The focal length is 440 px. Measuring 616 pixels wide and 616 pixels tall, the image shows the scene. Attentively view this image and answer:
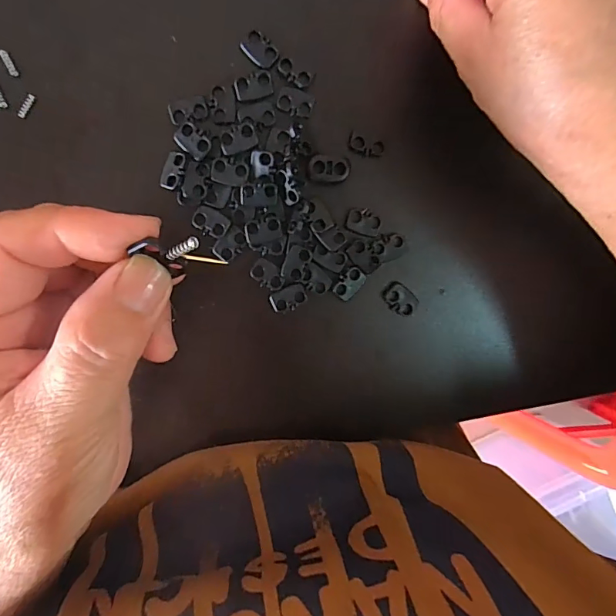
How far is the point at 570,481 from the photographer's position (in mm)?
877

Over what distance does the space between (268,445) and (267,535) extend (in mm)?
40

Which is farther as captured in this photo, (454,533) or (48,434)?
(454,533)

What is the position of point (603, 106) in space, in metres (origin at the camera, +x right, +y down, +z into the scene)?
(0.095, -0.066, 0.147)

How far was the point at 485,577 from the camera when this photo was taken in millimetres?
176

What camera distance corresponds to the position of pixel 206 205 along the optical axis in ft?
0.692

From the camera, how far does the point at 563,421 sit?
111.8cm

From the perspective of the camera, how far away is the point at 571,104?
0.151m

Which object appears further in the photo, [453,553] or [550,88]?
[453,553]

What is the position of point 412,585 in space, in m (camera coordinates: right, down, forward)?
(0.038, 0.102, 0.174)

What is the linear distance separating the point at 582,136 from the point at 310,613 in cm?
19.5

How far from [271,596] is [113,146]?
210mm

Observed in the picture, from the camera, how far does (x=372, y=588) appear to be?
174 millimetres

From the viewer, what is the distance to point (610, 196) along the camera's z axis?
6.35 inches

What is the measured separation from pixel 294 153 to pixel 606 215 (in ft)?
0.420

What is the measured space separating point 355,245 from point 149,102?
129mm

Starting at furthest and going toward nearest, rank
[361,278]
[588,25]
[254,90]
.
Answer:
[361,278], [254,90], [588,25]

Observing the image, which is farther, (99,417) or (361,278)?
(361,278)

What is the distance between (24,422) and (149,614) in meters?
0.104

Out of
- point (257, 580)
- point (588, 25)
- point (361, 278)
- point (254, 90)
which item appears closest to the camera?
point (588, 25)

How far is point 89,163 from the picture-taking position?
20.5 cm

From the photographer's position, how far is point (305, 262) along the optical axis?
221 mm

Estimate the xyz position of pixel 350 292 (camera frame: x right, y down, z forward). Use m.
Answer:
(0.021, -0.009, 0.229)
